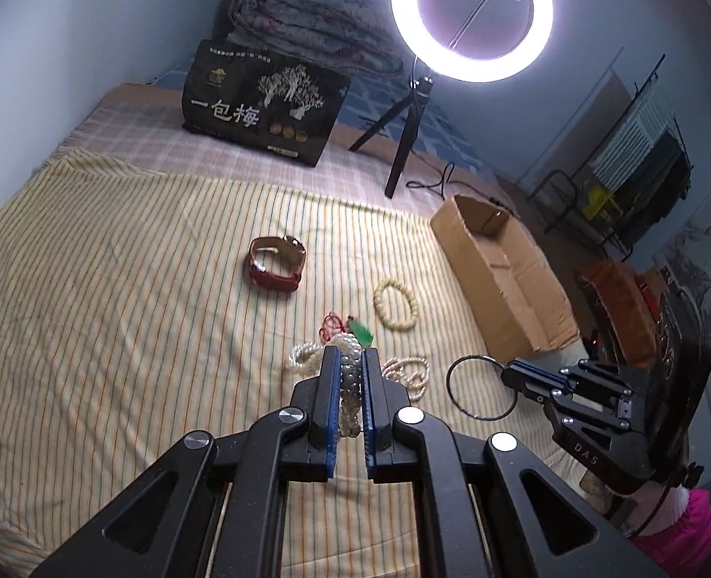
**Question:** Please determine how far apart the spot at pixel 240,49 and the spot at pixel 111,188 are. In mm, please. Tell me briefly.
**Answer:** 256 millimeters

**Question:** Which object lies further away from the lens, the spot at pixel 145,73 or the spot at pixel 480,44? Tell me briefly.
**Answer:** That's the spot at pixel 145,73.

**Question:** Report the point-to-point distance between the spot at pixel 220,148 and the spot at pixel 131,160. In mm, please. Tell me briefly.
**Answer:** Somewhere around 134 millimeters.

